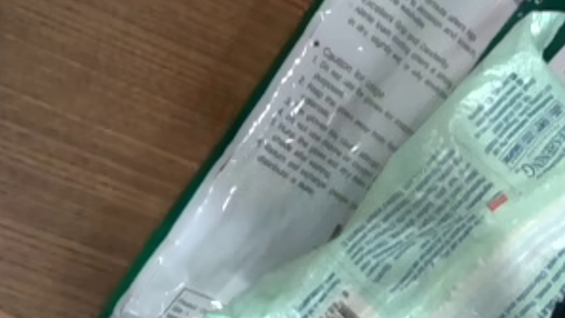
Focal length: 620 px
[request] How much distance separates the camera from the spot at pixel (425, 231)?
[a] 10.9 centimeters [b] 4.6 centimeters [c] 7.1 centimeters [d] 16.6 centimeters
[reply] [d] 16.6 centimeters
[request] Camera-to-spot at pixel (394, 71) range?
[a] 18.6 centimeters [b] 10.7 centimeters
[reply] [a] 18.6 centimeters
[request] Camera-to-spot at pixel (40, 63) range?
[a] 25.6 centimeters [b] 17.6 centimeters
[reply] [b] 17.6 centimeters
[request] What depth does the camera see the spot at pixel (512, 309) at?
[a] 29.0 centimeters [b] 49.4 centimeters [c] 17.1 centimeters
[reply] [c] 17.1 centimeters
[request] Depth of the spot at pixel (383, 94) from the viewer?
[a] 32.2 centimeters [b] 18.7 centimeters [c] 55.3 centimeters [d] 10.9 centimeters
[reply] [b] 18.7 centimeters
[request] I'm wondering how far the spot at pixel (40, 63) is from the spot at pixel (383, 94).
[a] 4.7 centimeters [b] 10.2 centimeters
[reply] [b] 10.2 centimeters
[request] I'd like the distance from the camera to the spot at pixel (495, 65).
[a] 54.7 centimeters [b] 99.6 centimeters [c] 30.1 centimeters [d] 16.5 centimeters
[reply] [d] 16.5 centimeters
